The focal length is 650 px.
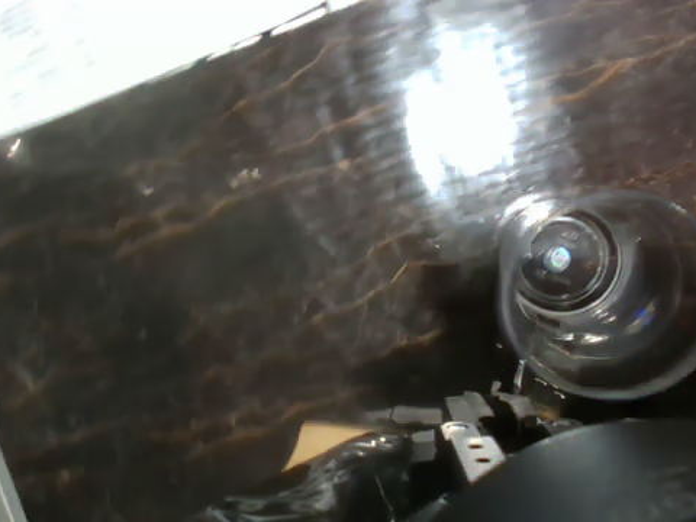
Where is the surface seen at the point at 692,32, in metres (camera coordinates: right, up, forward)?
(0.199, 0.132, 0.375)

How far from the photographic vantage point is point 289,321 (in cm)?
43.4

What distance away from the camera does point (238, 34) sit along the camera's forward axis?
1.370 feet

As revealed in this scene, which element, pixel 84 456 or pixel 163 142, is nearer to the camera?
pixel 163 142

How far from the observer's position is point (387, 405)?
43.0 cm

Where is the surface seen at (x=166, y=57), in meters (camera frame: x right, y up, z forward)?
(-0.116, 0.130, 0.427)

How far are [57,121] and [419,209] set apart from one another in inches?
9.68

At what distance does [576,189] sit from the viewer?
39.5 cm

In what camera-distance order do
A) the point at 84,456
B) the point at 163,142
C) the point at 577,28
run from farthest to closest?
the point at 84,456 > the point at 163,142 > the point at 577,28

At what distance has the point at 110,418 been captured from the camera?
1.518 feet

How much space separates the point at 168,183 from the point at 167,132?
33 millimetres

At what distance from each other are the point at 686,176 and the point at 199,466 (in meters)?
0.366

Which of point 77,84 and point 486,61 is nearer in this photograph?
point 486,61

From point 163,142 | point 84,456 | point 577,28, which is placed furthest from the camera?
point 84,456

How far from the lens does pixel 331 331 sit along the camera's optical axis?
43.0cm

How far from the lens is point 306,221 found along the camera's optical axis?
0.424 meters

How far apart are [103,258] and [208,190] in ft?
0.286

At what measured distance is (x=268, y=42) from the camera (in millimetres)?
415

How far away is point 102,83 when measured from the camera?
435 millimetres

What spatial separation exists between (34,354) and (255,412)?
6.36 inches

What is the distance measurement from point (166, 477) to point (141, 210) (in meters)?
0.185

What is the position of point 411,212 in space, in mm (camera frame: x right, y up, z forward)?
(40, 31, 413)

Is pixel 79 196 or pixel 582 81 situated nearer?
pixel 582 81
